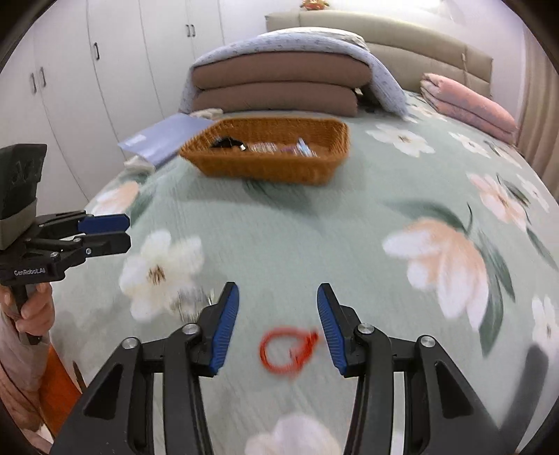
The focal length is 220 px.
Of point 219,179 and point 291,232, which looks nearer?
point 291,232

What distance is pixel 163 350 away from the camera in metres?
0.062

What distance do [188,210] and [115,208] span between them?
198 mm

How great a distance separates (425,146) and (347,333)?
0.589 metres

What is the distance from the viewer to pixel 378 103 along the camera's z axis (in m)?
0.611

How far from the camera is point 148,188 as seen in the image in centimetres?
37.9

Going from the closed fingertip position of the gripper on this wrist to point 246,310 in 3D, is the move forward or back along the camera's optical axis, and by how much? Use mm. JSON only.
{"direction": "forward", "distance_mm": 74}

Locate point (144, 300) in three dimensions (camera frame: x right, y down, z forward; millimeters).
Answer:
(-161, 81, 212)

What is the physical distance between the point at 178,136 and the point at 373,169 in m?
0.490

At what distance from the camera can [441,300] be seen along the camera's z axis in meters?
0.181

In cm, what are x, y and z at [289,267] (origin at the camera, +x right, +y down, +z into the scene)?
(1.1, 3.8, 23.3)

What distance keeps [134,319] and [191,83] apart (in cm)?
82.0

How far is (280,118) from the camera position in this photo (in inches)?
15.95

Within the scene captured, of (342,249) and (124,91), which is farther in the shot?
(124,91)

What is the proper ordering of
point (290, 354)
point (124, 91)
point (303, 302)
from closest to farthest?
1. point (290, 354)
2. point (303, 302)
3. point (124, 91)

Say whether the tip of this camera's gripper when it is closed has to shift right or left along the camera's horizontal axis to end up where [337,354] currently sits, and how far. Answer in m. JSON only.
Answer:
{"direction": "right", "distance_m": 0.021}

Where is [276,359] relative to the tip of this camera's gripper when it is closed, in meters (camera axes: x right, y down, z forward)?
(-0.003, 0.075, 0.038)

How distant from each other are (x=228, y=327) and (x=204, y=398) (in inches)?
5.18

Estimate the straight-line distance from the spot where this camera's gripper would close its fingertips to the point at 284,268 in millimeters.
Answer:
104

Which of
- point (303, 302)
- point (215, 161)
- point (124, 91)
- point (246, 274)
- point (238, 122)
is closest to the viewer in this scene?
point (303, 302)

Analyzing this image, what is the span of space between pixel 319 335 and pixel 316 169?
21.4 cm

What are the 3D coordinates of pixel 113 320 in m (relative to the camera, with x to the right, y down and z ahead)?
(-0.207, 0.109, 0.192)

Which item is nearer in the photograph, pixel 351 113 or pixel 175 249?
pixel 175 249

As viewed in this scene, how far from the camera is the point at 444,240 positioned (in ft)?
0.770

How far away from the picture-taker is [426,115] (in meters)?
0.696

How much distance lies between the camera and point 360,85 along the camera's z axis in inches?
21.50

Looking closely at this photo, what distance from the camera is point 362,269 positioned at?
0.223 m
